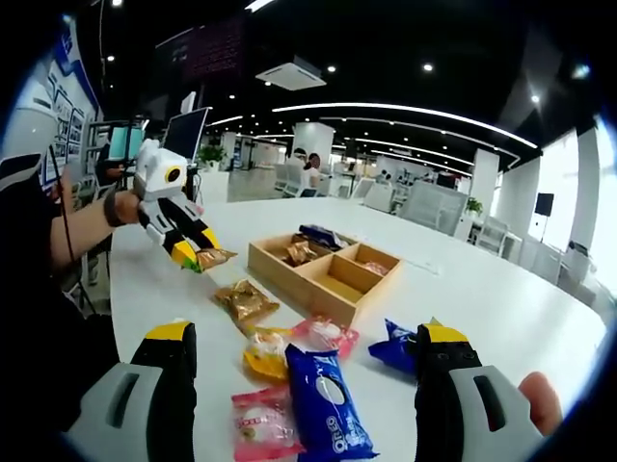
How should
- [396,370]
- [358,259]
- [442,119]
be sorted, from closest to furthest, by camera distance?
[396,370] → [358,259] → [442,119]

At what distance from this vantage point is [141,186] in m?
0.20

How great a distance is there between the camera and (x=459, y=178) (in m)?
4.34

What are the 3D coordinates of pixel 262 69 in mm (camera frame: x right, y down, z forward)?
(-730, -2745, 2501)

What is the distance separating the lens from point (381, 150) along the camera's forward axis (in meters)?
5.07

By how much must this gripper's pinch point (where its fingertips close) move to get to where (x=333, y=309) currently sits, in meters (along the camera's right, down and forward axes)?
(0.021, 0.035, 0.104)

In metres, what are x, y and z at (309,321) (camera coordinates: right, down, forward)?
(0.004, 0.105, 0.227)

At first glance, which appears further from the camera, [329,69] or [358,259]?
[329,69]

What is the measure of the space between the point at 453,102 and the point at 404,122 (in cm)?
177.7

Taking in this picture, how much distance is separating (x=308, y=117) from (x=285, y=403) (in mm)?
5827

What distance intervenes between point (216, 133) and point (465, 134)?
6.70 m

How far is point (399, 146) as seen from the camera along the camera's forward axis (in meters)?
4.78

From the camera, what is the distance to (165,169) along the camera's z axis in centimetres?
21.4

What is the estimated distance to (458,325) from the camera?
243mm

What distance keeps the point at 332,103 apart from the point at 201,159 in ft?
10.98

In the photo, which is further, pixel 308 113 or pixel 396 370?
pixel 308 113

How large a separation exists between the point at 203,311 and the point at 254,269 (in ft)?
0.41

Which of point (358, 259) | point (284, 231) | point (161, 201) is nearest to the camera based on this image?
point (161, 201)

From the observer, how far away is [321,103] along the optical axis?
3972 millimetres

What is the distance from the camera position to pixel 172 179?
23.4 cm

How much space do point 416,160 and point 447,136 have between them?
1.21 meters

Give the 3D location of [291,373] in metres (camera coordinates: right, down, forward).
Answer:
(-0.013, 0.119, 0.142)

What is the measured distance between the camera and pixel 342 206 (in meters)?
1.03

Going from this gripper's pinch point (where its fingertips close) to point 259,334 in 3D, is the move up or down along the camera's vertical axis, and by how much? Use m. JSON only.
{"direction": "down", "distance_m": 0.048}

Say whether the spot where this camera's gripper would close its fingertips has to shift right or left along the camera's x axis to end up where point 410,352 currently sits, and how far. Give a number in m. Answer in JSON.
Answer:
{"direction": "right", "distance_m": 0.095}

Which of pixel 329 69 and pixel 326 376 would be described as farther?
pixel 329 69

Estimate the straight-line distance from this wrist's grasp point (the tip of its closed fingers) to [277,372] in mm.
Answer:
80
